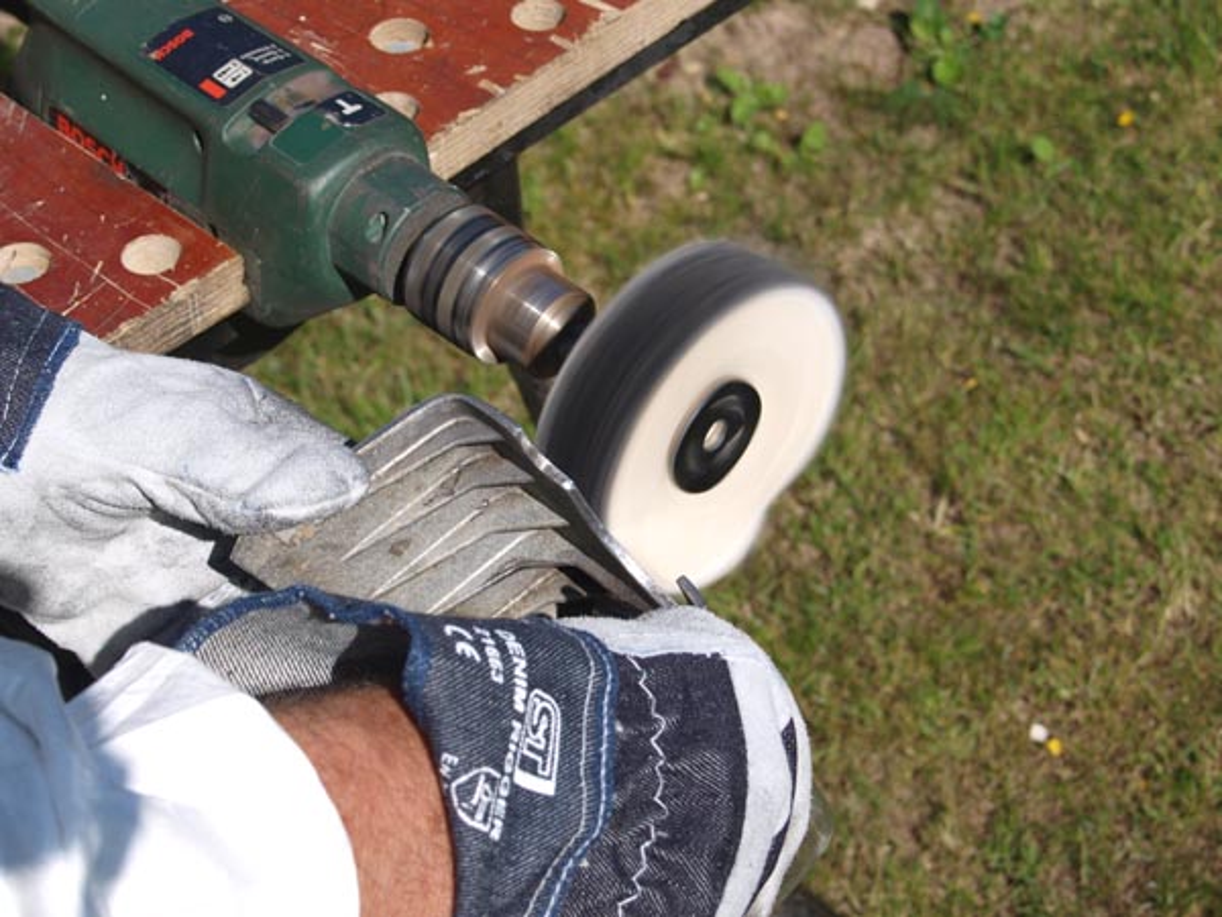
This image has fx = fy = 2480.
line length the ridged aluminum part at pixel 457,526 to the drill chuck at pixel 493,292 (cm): 7.6
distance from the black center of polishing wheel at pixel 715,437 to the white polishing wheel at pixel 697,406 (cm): 2.8
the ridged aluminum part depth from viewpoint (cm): 77.3
